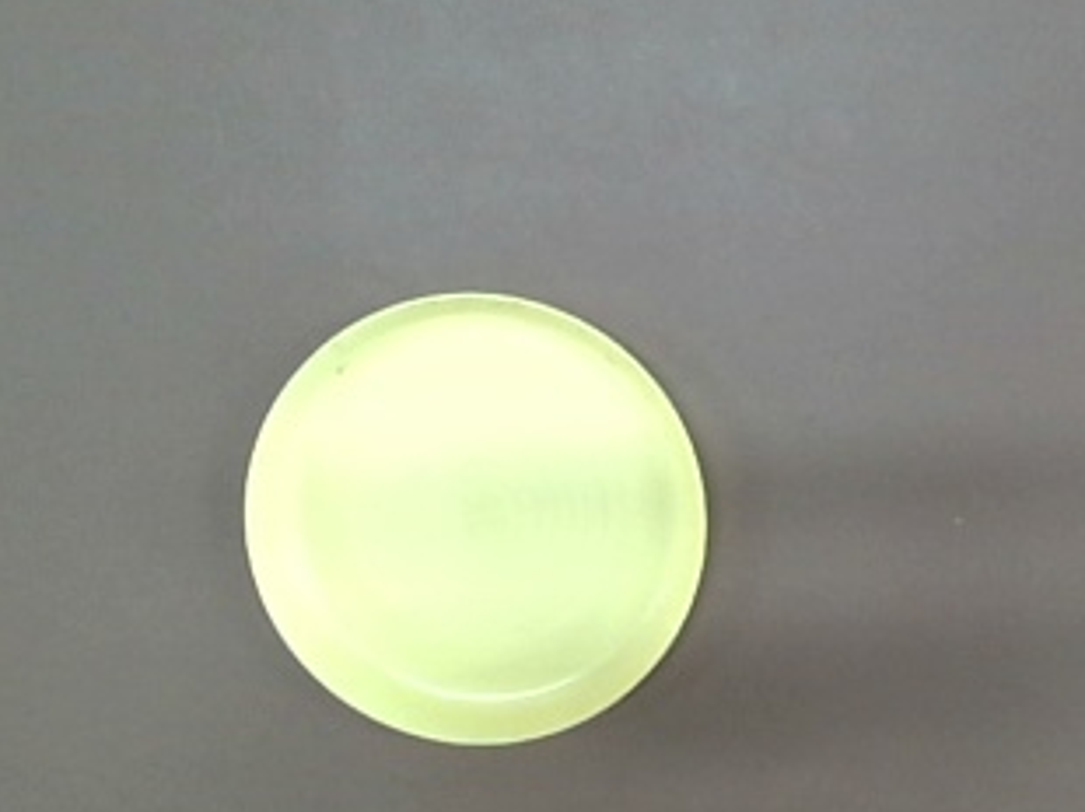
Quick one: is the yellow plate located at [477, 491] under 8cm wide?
no
